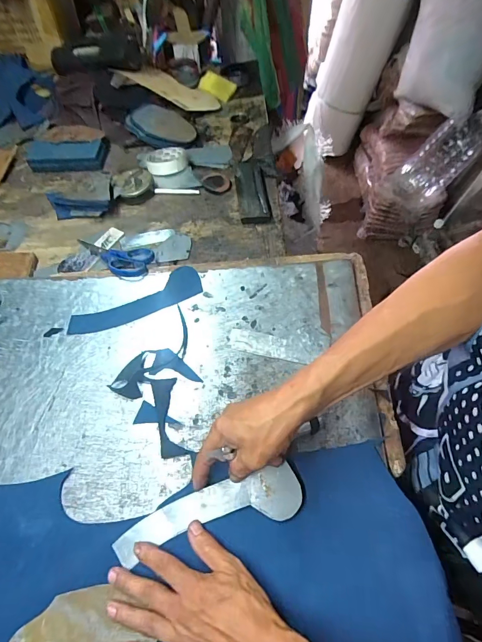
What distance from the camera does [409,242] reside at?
169.0 centimetres

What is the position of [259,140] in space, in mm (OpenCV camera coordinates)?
(42, -404, 816)

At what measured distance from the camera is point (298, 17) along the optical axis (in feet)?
3.39

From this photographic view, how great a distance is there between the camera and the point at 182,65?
911 millimetres

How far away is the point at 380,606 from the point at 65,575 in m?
0.32

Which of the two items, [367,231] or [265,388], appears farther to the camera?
[367,231]

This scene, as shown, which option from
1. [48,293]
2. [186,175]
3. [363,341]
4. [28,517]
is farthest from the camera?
[186,175]

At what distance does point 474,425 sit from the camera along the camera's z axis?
12.00 inches

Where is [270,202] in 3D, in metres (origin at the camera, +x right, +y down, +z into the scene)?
(0.054, -0.220, 0.678)

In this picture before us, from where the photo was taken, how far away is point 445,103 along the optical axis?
1537 mm

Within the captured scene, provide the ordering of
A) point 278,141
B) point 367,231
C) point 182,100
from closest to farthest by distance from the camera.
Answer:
point 182,100
point 278,141
point 367,231

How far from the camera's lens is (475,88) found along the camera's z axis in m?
1.50

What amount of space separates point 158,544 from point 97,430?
0.15 metres

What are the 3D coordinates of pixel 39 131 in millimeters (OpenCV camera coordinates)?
(-464, -437, 837)

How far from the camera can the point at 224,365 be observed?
1.607ft

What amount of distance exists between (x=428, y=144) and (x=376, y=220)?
345 millimetres

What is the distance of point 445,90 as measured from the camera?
1508 millimetres

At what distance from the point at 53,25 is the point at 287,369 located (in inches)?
38.16

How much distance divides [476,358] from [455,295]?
0.220 feet

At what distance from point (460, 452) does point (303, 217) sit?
33.06 inches

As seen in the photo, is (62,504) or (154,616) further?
(62,504)

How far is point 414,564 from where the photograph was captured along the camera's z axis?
0.36m

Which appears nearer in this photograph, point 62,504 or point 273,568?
point 273,568
